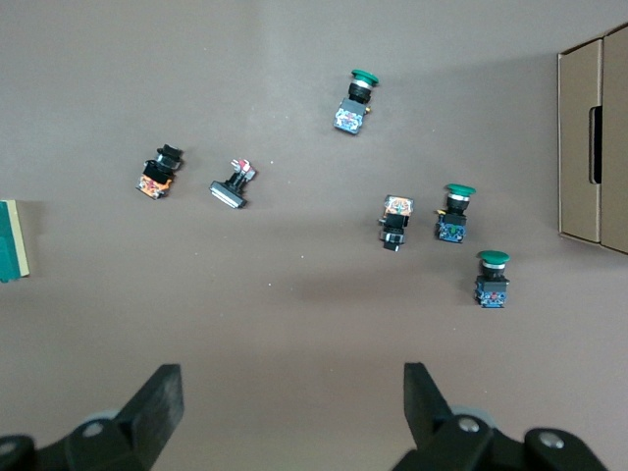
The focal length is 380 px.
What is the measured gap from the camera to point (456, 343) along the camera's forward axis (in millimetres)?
591

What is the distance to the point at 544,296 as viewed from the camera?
0.568 meters

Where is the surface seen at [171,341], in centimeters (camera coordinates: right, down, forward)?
(-23.8, 17.2, 61.9)

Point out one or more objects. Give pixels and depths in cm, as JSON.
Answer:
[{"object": "cardboard box", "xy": [593, 136], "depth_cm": 45.4}, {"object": "green push buttons", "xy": [455, 213], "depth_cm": 53.2}]

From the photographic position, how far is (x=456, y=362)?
59.6cm

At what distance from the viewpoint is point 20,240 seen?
594 millimetres

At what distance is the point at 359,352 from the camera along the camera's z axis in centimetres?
60.3

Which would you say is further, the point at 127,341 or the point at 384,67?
the point at 127,341

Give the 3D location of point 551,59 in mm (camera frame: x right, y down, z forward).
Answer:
(316, -239, 505)

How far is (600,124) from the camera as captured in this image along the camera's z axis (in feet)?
1.443

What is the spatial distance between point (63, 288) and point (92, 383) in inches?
6.74

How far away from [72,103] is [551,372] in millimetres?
837

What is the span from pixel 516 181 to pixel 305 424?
1.663 feet

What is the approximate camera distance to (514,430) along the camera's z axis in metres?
0.613

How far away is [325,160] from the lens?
548 millimetres

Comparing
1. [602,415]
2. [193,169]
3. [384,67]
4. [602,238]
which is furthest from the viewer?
[602,415]

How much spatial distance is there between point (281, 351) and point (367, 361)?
13.9cm

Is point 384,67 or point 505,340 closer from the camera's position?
point 384,67
